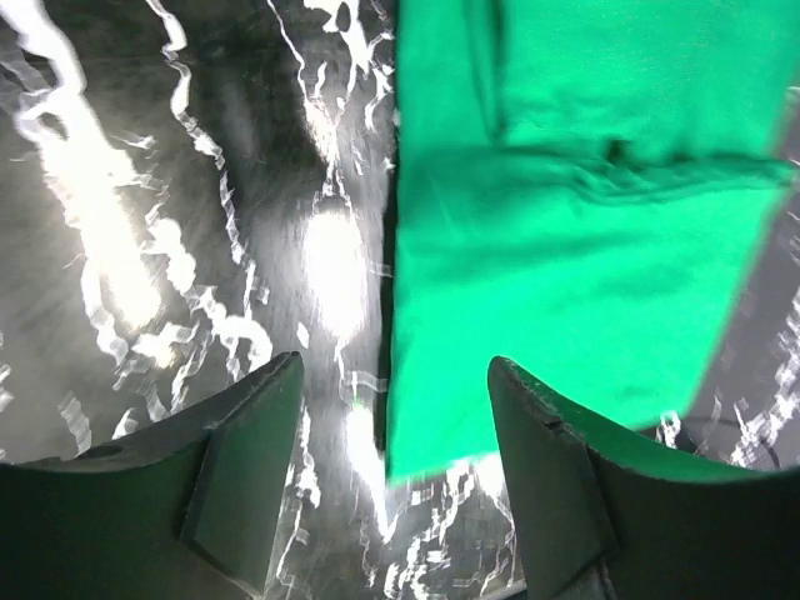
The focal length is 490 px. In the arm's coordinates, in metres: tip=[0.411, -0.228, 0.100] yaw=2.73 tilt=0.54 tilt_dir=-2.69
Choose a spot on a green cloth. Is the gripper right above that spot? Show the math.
Green cloth: at (593, 184)
Going straight down, the gripper lands at: (331, 269)
Gap right in the image ≈ 0.115 m
Gap up in the image ≈ 0.036 m
Image right, in the arm's axes = (cos(yaw), sin(yaw)) = (cos(2.73), sin(2.73)) = (-0.916, 0.400)
Image up, in the arm's axes = (-sin(yaw), cos(yaw)) = (-0.400, -0.916)
Move = gap right × image right + gap up × image up = 0.115 × (-0.916, 0.400) + 0.036 × (-0.400, -0.916) = (-0.120, 0.013) m
New position = tip + move = (0.411, -0.228) + (-0.120, 0.013) = (0.291, -0.215) m
Distance to move = √((-0.120)² + 0.013²) = 0.121 m
Lined up (within 0.02 m)? 0.121 ≥ 0.02, so no
